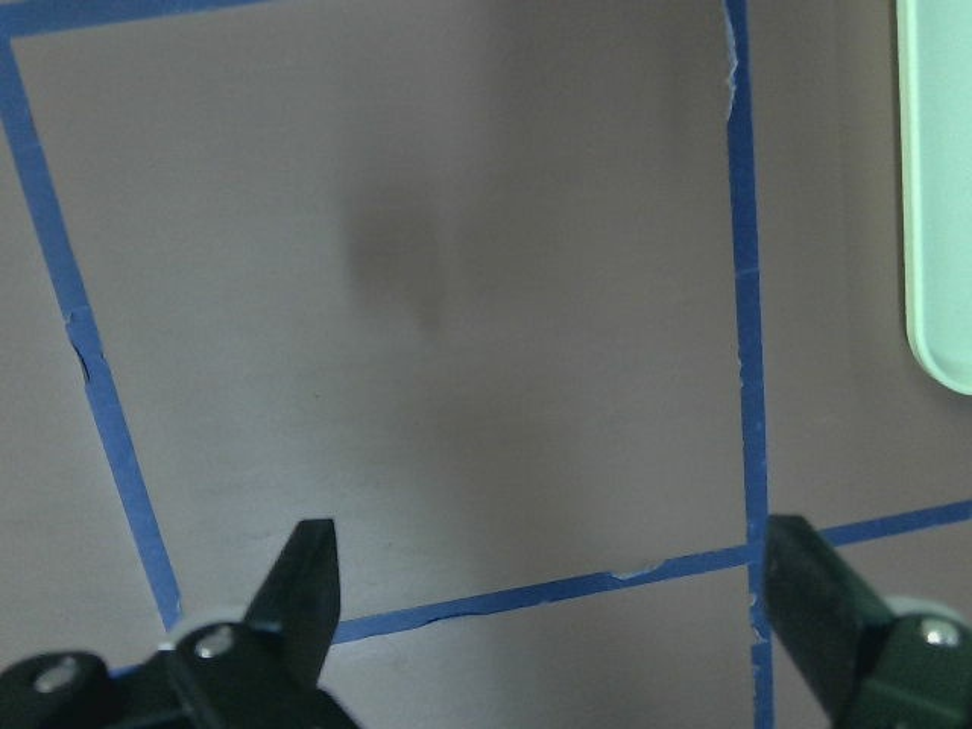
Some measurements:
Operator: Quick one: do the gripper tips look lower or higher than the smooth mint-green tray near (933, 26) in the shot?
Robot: Lower
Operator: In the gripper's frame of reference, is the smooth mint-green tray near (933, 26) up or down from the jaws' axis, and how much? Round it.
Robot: 14 centimeters up
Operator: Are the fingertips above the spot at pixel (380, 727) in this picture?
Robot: Yes
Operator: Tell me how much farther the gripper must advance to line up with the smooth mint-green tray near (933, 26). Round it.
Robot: ~12 centimeters
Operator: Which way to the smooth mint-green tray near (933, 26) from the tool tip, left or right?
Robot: Right
